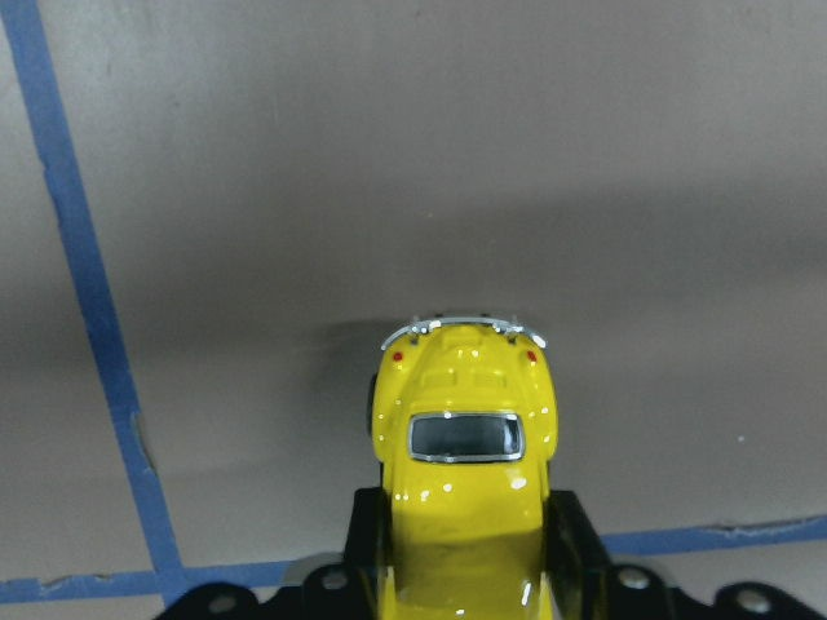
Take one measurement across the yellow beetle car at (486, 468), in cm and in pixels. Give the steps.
Real size ≈ 4.0 cm
Edges: (381, 468), (547, 468)
Apparent size = 547 − 381 = 166 px
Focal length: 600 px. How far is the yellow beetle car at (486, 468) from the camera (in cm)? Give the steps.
Distance from the camera = focal length × real size ÷ apparent size = 600 × 4.0 ÷ 166 = 14.5 cm
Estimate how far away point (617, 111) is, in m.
0.16
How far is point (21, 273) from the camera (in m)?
0.18
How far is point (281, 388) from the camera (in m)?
0.19
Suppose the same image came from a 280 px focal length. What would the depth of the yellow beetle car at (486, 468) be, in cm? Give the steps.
Distance from the camera = focal length × real size ÷ apparent size = 280 × 4.0 ÷ 166 = 6.7 cm
